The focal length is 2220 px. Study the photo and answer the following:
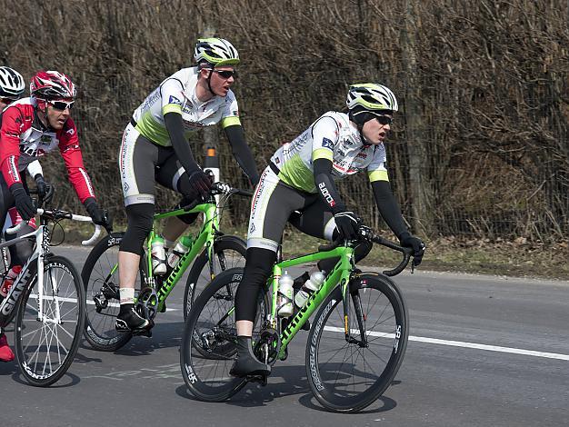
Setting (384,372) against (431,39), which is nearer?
(384,372)

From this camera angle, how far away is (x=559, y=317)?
1972 centimetres

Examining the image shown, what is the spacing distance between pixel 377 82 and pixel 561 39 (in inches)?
144

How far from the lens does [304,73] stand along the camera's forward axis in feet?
98.3

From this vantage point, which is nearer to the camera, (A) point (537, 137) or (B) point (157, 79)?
(A) point (537, 137)

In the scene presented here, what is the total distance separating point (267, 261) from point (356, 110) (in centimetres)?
110

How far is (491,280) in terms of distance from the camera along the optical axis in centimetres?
2425

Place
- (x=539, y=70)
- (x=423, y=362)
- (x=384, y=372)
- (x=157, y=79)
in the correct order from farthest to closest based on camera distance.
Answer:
(x=157, y=79) → (x=539, y=70) → (x=423, y=362) → (x=384, y=372)

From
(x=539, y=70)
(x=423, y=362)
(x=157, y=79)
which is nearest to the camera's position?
(x=423, y=362)

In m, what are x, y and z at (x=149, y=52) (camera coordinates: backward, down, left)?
(-33.72, -2.45, 2.05)

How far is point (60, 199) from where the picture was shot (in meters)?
37.4

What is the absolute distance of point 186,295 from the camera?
16.9 meters

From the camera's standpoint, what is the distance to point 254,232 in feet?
45.1

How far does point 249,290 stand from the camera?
1366 cm

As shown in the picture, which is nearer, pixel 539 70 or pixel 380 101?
pixel 380 101

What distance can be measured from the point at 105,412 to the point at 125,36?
21761 mm

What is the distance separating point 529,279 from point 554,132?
9.80 feet

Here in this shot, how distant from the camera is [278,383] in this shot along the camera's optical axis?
14.8m

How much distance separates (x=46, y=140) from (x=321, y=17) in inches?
525

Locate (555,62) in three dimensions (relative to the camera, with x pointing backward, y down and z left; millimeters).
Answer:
(-26016, -1774, -3180)

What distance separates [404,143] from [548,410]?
15665mm

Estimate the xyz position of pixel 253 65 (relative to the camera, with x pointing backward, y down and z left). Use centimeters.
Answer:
(-3102, -206, 44)

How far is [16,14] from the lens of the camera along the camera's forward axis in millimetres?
37625
